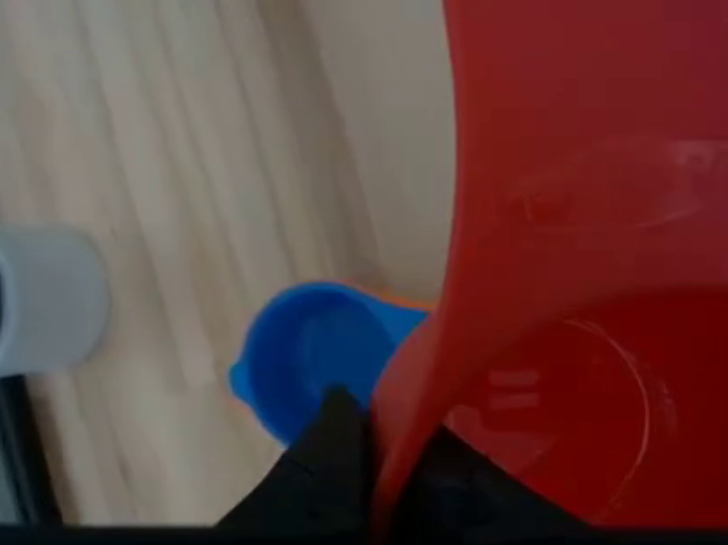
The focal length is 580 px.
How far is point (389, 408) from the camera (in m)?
0.091
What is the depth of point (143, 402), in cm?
37.4
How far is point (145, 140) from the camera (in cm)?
36.4
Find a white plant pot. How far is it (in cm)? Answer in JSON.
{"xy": [47, 261], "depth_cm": 34.5}
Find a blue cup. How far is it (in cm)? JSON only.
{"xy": [326, 335], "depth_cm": 30.1}
